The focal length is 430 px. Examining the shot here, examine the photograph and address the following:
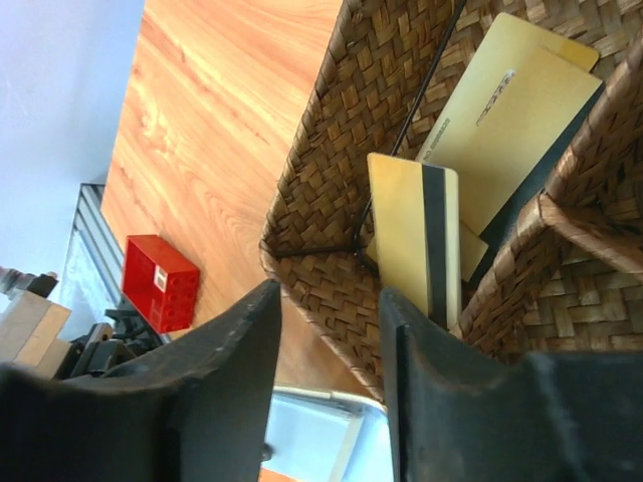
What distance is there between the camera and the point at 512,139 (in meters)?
0.199

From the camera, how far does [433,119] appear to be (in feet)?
0.759

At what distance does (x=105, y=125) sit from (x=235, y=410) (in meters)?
0.597

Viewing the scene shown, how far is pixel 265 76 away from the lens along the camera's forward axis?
13.29 inches

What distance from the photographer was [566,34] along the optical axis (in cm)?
18.2

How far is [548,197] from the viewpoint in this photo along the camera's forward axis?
0.401 feet

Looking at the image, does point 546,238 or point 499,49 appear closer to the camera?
point 546,238

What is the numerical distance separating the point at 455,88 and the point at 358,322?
0.424 feet

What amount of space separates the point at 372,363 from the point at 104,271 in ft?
1.702

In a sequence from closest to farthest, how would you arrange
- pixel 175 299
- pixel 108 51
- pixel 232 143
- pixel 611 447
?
1. pixel 611 447
2. pixel 232 143
3. pixel 175 299
4. pixel 108 51

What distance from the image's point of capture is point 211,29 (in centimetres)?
38.9

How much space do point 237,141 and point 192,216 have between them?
0.330 ft

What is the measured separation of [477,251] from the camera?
0.701ft

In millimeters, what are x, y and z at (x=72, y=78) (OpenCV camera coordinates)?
(-302, -198, 538)

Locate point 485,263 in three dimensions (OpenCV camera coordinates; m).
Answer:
(0.082, 0.011, 0.211)

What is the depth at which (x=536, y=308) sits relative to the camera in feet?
0.652

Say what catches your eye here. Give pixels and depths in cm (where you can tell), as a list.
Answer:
- woven basket [327, 151]: 21.4 cm
- credit cards [512, 125]: 19.8 cm
- striped card [417, 236]

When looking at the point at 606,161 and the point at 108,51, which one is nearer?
the point at 606,161
